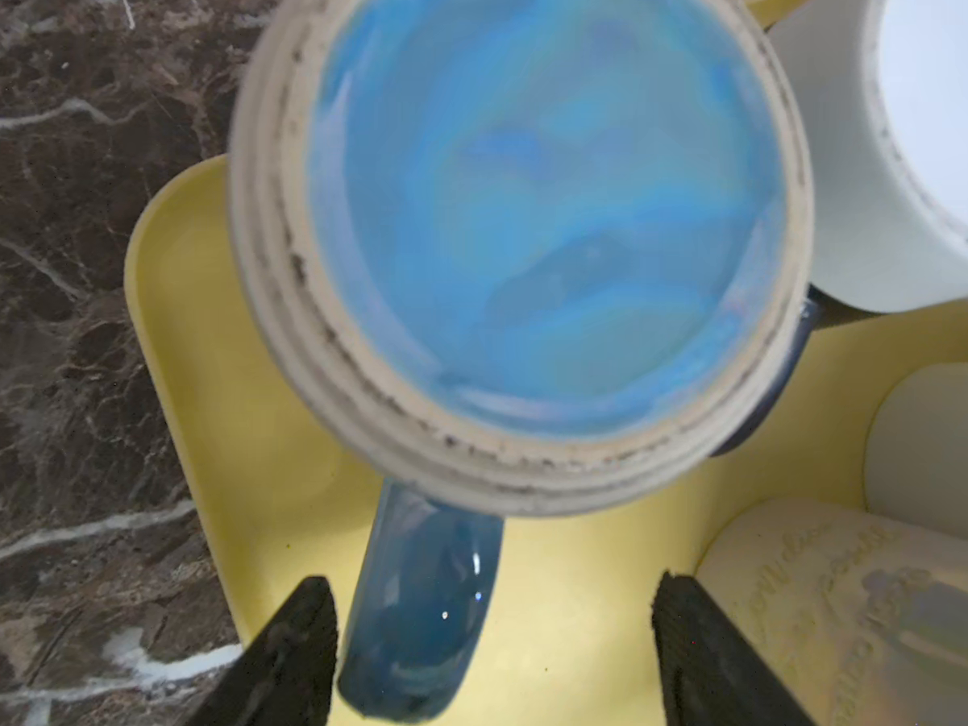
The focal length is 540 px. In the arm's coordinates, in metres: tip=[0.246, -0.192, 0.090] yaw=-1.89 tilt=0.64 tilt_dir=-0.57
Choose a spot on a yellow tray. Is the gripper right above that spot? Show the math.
Yellow tray: at (554, 713)
Going straight down, the gripper lands at: (493, 616)
Gap right in the picture ≈ 0.035 m
Gap up in the picture ≈ -0.059 m
Picture right, in the arm's axes = (cos(yaw), sin(yaw)) = (cos(-1.89), sin(-1.89)) = (-0.314, -0.949)
Picture up, in the arm's axes = (-sin(yaw), cos(yaw)) = (0.949, -0.314)
Move = gap right × picture right + gap up × picture up = 0.035 × (-0.314, -0.949) + (-0.059) × (0.949, -0.314) = (-0.067, -0.015) m
New position = tip + move = (0.246, -0.192) + (-0.067, -0.015) = (0.179, -0.207) m
Length of the move = √((-0.067)² + (-0.015)²) = 0.069 m
Lined up (within 0.02 m)? 0.069 ≥ 0.02, so no
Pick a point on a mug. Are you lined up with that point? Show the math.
Mug: at (522, 169)
Going straight down, the gripper lands at: (493, 616)
Gap right in the picture ≈ -0.002 m
Gap up in the picture ≈ 0.064 m
Picture right, in the arm's axes = (cos(yaw), sin(yaw)) = (cos(-1.89), sin(-1.89)) = (-0.314, -0.949)
Picture up, in the arm's axes = (-sin(yaw), cos(yaw)) = (0.949, -0.314)
Move = gap right × picture right + gap up × picture up = -0.002 × (-0.314, -0.949) + 0.064 × (0.949, -0.314) = (0.061, -0.018) m
New position = tip + move = (0.246, -0.192) + (0.061, -0.018) = (0.307, -0.210) m
Length of the move = √(0.061² + (-0.018)²) = 0.064 m
Lined up (within 0.02 m)? 0.064 ≥ 0.02, so no
